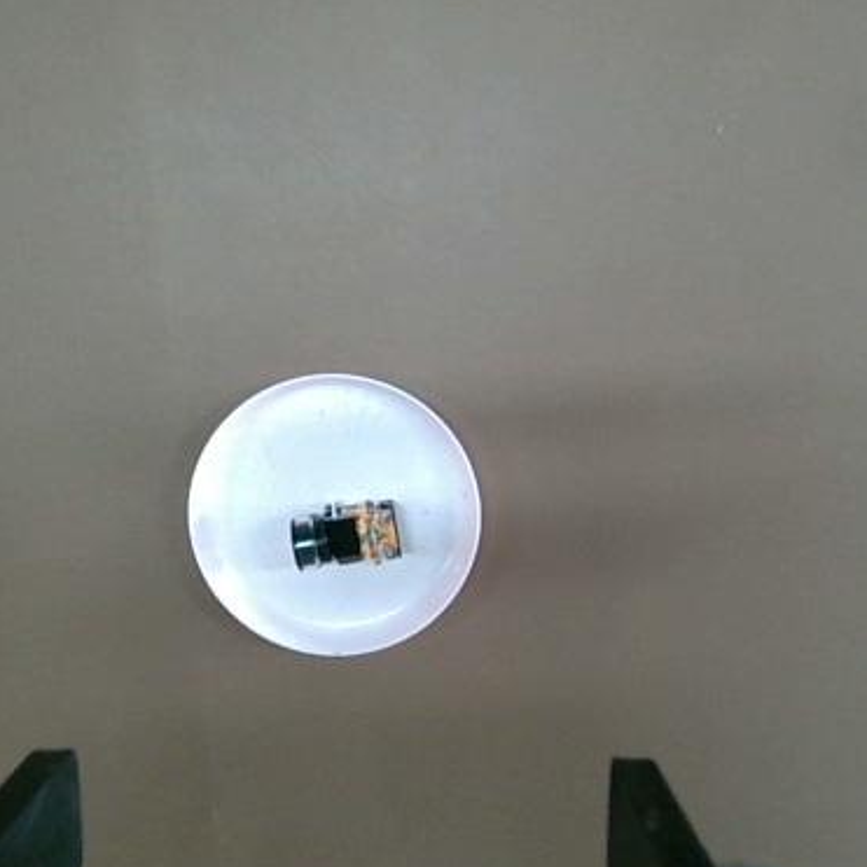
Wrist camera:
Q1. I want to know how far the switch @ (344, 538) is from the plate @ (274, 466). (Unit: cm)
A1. 6.7

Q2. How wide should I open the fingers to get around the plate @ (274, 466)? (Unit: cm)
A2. 18.7

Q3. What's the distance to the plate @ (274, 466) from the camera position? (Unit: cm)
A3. 58.1

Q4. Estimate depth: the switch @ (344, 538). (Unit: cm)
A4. 56.0

